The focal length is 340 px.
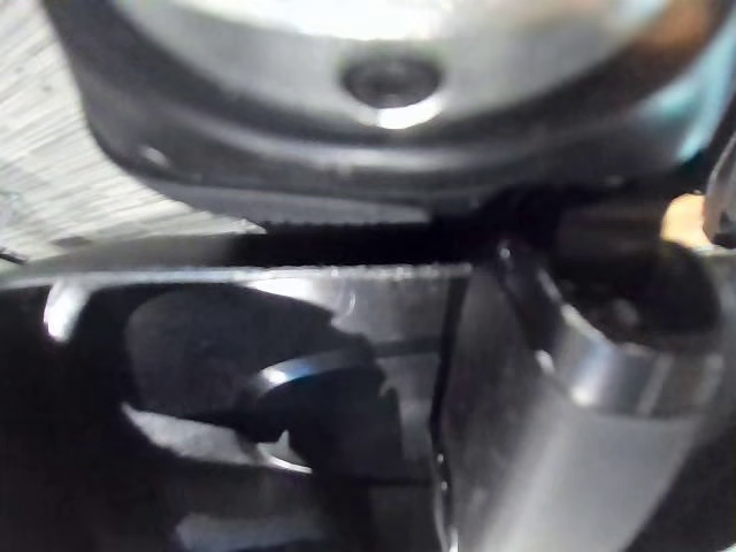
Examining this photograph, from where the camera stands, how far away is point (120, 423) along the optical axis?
122 millimetres

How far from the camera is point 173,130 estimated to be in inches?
2.46

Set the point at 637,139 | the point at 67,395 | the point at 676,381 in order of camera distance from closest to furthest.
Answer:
the point at 676,381 → the point at 637,139 → the point at 67,395

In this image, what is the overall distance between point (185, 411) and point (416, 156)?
138mm

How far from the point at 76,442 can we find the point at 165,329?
1.61 inches

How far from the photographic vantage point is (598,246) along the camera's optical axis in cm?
4.6

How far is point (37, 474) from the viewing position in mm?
88

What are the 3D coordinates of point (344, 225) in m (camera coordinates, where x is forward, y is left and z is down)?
(0.065, 0.008, -0.013)

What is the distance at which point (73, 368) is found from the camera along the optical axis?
105 mm

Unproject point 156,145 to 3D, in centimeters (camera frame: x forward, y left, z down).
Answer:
(6.4, 4.3, -2.8)

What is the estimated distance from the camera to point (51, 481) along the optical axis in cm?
9.2

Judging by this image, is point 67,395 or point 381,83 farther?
point 67,395

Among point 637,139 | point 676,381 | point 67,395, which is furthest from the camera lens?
point 67,395

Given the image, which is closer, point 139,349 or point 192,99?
point 192,99

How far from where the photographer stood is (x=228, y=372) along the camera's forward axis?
134 mm

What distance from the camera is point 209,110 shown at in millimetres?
61

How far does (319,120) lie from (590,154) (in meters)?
0.046

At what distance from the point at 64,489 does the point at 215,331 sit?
59mm

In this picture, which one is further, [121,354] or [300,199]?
[121,354]

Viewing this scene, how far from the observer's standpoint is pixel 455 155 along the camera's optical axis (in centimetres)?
5.9

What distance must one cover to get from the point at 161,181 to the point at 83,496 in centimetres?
10.0

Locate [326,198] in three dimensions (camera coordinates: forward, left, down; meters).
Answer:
(0.063, 0.011, -0.018)

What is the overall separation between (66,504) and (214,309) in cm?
6.7
